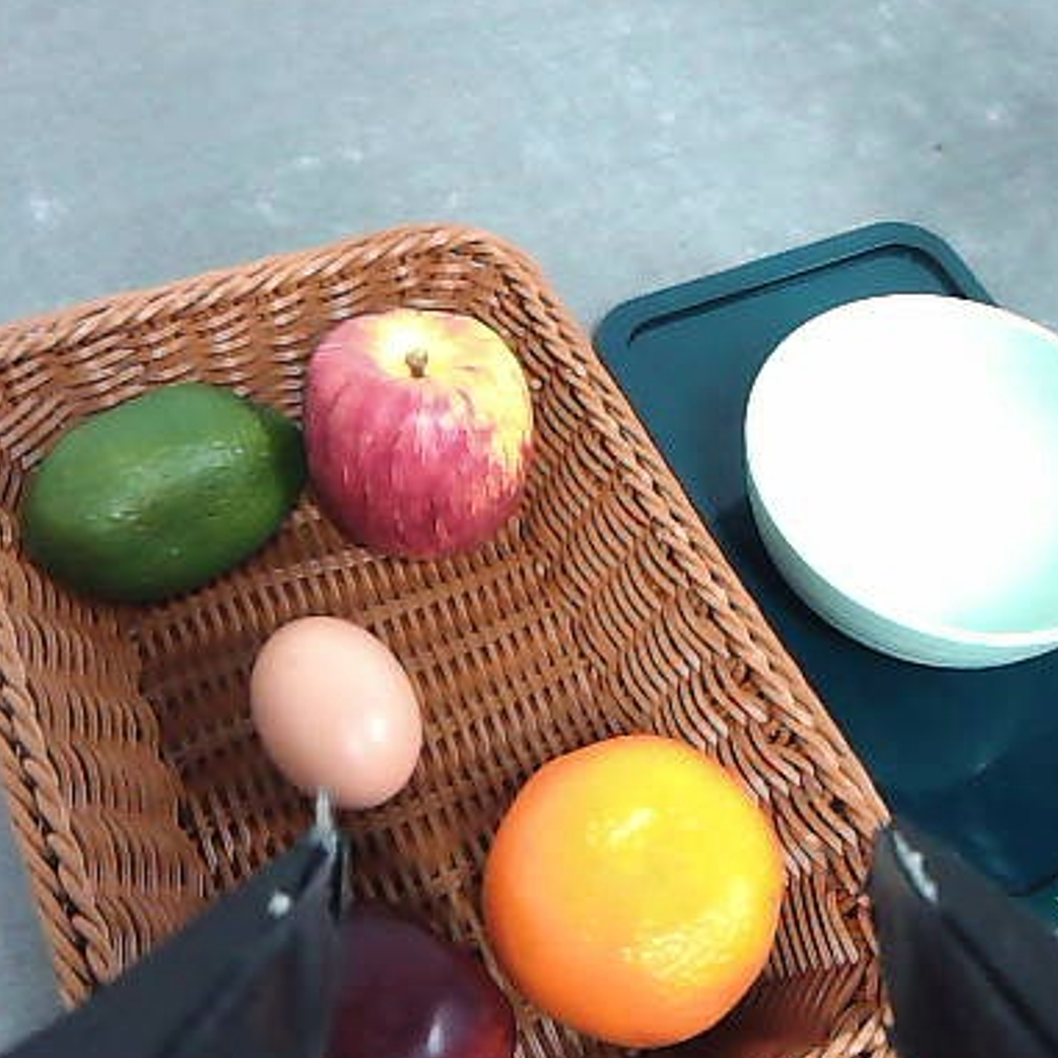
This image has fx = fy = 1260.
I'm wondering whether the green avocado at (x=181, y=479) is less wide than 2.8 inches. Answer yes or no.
yes
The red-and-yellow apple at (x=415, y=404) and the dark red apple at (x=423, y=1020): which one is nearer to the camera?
the dark red apple
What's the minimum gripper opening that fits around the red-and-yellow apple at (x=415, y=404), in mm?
66 millimetres
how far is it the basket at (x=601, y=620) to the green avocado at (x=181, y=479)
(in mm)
133 millimetres
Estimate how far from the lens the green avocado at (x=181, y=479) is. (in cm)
36.4 centimetres
